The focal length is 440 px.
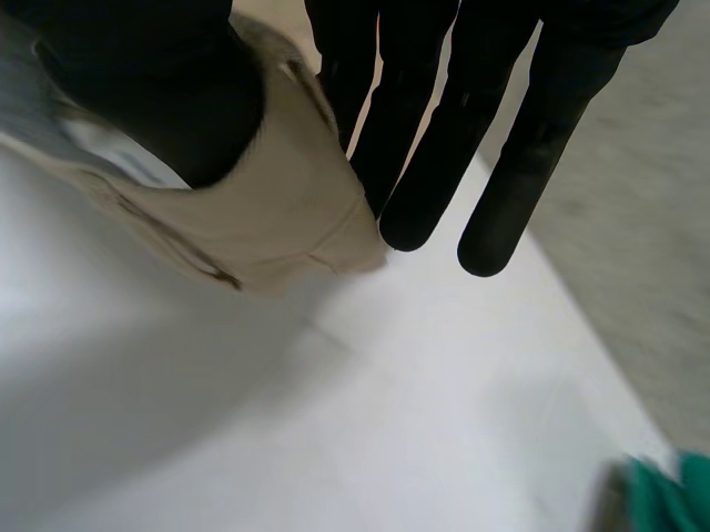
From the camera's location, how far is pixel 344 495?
216 millimetres

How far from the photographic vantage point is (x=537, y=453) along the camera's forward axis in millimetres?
341

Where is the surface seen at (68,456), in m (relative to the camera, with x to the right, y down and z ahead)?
(-0.101, 0.070, 0.155)

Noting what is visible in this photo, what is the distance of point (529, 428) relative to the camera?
351 millimetres

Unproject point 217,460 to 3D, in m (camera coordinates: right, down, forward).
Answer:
(-0.057, 0.085, 0.186)

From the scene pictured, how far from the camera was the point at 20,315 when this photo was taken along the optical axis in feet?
0.548

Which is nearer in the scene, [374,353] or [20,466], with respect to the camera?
[20,466]

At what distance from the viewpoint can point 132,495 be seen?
16.0 centimetres

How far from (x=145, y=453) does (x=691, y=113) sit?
680 mm

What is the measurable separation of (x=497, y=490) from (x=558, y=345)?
240 mm

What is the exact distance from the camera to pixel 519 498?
299mm

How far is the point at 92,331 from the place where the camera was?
179 millimetres

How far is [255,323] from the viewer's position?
235mm

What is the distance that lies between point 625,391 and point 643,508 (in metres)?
0.236

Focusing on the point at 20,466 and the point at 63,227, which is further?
the point at 63,227

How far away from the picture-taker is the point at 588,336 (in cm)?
56.4

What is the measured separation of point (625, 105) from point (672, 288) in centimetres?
25.3

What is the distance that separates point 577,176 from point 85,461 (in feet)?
2.188

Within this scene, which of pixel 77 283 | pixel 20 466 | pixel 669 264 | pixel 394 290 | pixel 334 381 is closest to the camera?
pixel 20 466

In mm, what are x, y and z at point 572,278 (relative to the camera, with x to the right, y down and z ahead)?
(331, 24, 649)

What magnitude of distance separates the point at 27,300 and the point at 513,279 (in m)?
0.445

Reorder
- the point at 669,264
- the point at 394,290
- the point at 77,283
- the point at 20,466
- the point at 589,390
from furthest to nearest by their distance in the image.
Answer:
the point at 669,264, the point at 589,390, the point at 394,290, the point at 77,283, the point at 20,466
